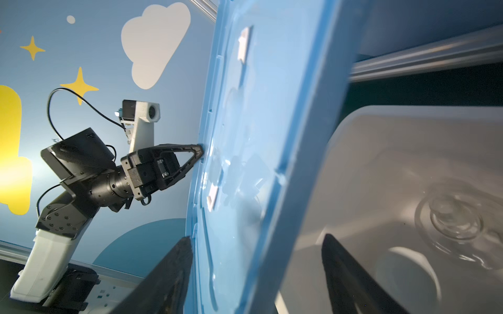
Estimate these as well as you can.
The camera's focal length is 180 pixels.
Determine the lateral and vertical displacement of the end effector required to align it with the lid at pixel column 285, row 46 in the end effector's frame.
Right by 1.2 cm, then up by 8.8 cm.
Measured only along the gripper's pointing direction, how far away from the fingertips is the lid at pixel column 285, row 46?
0.7 cm.
